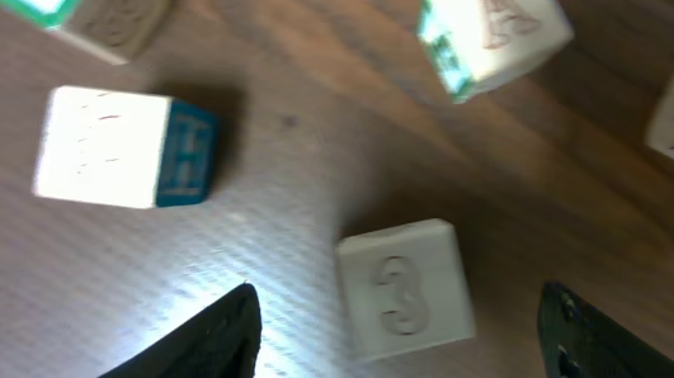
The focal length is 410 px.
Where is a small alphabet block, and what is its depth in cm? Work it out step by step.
Position in the image: (126, 142)
Endpoints: (119, 204), (132, 93)
Size in pixels = sqrt((132 - 119)^2 + (204 - 93)^2) = 112 px
Real size: about 2.9 cm
Depth = focal length * real size / size in pixels = 410 * 2.9 / 112 = 10.6 cm
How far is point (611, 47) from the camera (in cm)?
14.1
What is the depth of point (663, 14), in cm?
14.2
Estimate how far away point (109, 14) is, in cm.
12.1
